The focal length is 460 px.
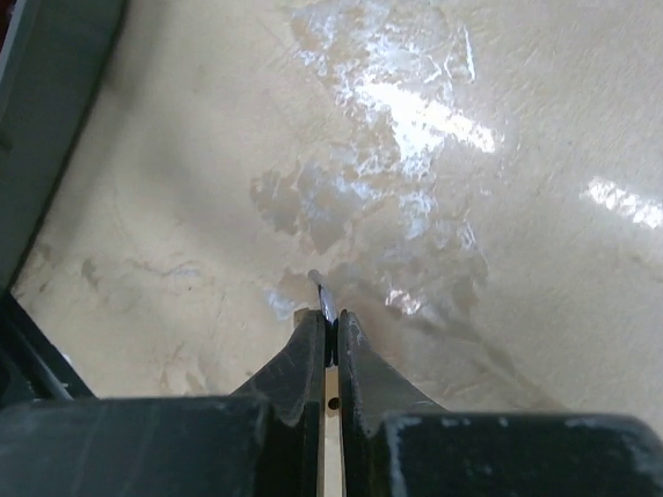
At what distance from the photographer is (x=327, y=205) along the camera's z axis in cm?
21.5

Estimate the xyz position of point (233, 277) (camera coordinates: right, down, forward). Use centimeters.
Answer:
(-5.2, 1.6, 24.4)

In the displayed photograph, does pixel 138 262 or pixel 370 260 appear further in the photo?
pixel 138 262

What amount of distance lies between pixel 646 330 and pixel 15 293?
0.41 metres

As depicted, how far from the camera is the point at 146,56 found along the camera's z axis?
0.28 m

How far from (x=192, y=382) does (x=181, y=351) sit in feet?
0.06

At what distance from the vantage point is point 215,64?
0.25 meters

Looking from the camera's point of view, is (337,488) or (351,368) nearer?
(351,368)

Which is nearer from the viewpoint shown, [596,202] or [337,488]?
[596,202]

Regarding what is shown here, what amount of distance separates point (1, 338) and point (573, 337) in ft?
1.36

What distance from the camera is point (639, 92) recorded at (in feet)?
0.50

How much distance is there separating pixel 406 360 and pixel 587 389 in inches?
2.72

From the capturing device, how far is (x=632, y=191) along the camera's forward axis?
0.504ft

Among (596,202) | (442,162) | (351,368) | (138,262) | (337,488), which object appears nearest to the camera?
(351,368)

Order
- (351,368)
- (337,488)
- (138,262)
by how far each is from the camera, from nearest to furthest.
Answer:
(351,368)
(337,488)
(138,262)

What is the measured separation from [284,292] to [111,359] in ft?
0.49

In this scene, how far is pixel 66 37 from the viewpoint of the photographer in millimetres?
264

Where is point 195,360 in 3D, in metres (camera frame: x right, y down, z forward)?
(-0.078, 0.064, 0.258)

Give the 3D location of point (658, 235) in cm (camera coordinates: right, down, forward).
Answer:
(10.9, -0.4, 14.9)

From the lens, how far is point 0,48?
10.38 inches

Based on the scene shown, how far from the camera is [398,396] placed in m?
0.08

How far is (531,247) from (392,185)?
0.06 metres

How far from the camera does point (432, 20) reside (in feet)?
0.63
